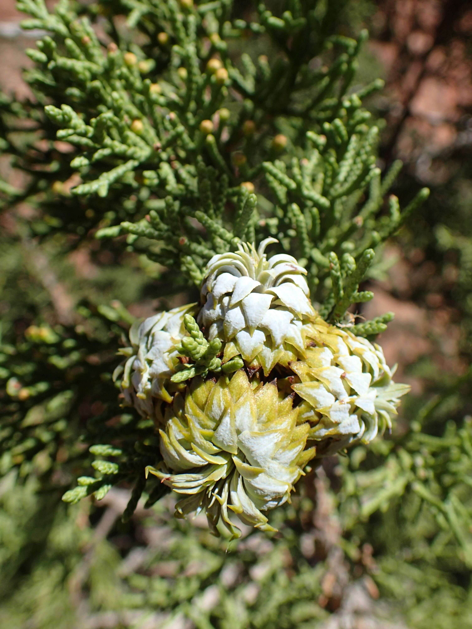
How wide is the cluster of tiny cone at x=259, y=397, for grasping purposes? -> 0.033 m
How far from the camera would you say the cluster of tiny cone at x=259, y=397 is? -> 0.069 m
